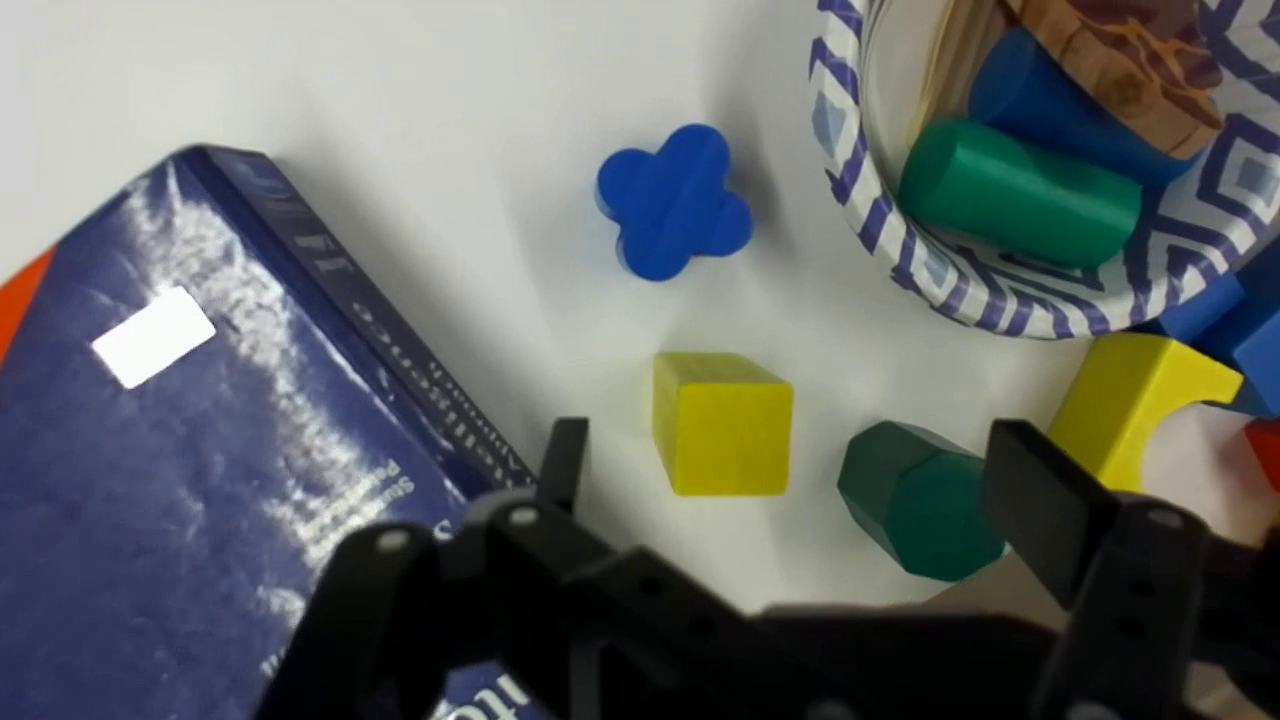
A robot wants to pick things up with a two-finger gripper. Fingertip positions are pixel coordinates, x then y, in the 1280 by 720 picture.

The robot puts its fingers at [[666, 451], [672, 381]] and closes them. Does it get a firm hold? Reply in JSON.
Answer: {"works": false, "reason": "too_narrow"}

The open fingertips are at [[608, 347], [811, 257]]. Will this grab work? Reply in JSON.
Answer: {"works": false, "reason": "slips"}

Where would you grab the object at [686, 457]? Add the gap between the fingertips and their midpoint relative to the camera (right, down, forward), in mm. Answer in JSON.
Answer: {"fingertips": [[627, 417], [800, 418]], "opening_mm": 53, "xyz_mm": [21, 17, 222]}

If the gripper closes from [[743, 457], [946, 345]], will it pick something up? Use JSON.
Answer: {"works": false, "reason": "misses"}

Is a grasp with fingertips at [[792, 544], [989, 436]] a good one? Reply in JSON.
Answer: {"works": true}

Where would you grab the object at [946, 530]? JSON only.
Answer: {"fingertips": [[794, 549], [990, 437]]}

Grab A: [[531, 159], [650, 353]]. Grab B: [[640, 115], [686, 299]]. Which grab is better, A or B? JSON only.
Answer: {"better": "B", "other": "blocked"}

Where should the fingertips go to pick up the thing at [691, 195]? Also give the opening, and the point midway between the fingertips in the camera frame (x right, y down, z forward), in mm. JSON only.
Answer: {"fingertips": [[575, 244], [752, 172]], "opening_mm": 59, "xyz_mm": [5, -47, 225]}

